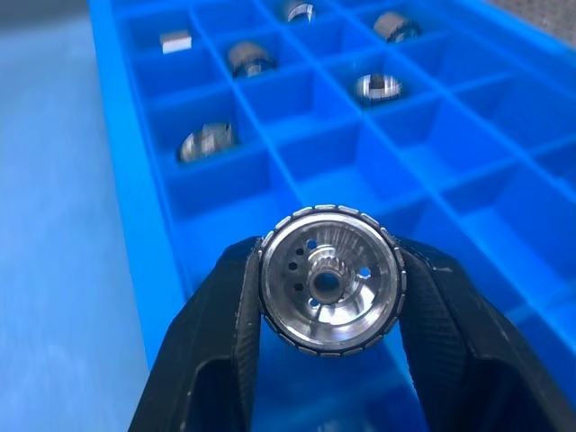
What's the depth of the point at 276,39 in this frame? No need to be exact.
approximately 0.24 m
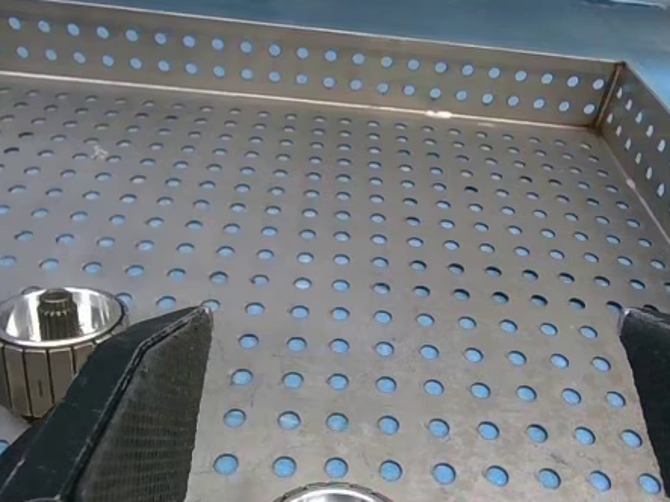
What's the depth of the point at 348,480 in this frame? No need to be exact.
approximately 0.16 m
